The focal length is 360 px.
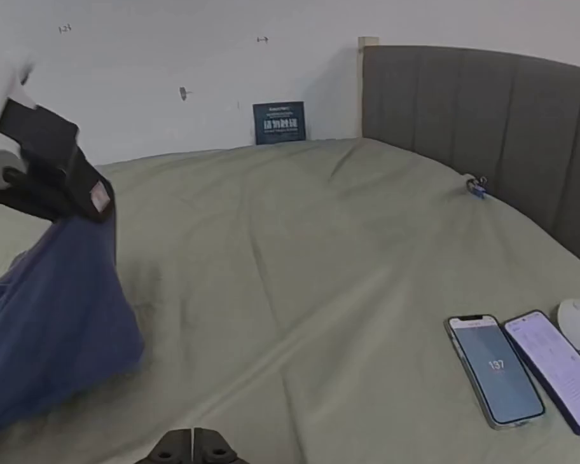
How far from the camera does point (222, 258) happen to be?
494 mm

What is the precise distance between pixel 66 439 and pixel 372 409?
27.0 cm

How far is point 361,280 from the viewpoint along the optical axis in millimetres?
451

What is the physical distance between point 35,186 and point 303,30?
3.817ft

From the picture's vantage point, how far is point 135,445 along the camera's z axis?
0.776 feet

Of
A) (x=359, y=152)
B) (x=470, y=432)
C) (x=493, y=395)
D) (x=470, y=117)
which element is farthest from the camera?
(x=359, y=152)

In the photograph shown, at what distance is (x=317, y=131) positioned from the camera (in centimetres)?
128.4

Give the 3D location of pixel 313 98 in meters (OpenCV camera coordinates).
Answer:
(0.097, -0.463, 1.229)

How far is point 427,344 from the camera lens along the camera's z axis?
0.364 m

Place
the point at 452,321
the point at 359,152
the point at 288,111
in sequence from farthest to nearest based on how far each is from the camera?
1. the point at 288,111
2. the point at 359,152
3. the point at 452,321

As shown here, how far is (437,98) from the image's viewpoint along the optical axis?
0.809 metres

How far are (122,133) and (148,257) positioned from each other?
76.6 cm

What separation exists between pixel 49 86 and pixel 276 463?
3.967 ft

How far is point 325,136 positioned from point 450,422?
1136 millimetres

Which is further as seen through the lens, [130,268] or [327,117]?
[327,117]

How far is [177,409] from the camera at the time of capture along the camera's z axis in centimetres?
27.5

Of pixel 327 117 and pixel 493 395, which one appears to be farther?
pixel 327 117

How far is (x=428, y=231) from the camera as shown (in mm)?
560

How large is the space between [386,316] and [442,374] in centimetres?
9.2

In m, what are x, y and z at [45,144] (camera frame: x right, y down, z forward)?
(-0.130, -0.053, 0.164)

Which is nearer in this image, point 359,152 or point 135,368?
point 135,368

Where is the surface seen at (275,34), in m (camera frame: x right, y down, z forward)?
(-0.013, -0.653, 1.100)

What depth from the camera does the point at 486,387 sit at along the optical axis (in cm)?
31.2
